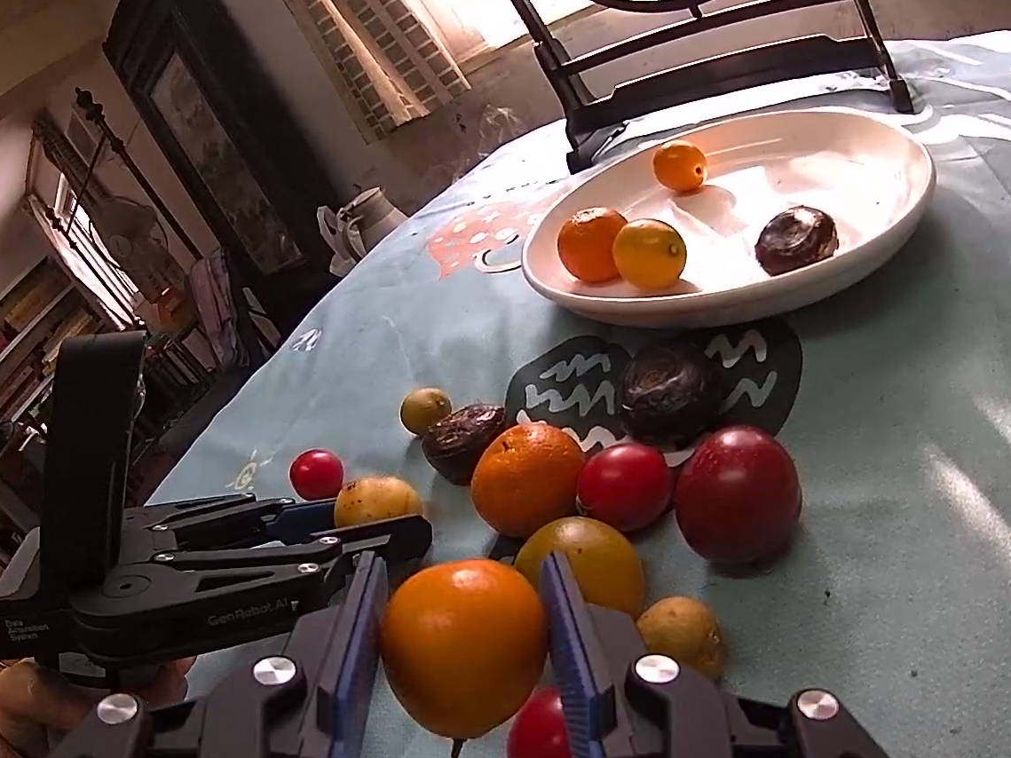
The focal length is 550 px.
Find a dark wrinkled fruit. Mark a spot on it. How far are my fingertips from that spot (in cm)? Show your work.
Where the fingertips would meet: at (472, 579), depth ≈ 12.9 cm
Dark wrinkled fruit: at (457, 440), depth ≈ 24.3 cm
Forward = object depth - fingertip depth = 24.3 - 12.9 = 11.4 cm
Right of the fingertips ≈ -0.6 cm
Down from the fingertips ≈ -3.1 cm
Total distance = sqrt(forward^2 + right^2 + down^2) = sqrt(11.4^2 + (-0.6)^2 + (-3.1)^2) = 11.8 cm
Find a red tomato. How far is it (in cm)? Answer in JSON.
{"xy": [738, 488], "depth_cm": 13.5}
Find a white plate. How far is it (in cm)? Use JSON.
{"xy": [852, 164], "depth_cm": 25.1}
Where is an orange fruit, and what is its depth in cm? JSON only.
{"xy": [462, 628], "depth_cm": 9.8}
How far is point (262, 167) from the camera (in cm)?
147.1
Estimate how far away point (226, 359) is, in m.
2.004
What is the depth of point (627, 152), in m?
0.485
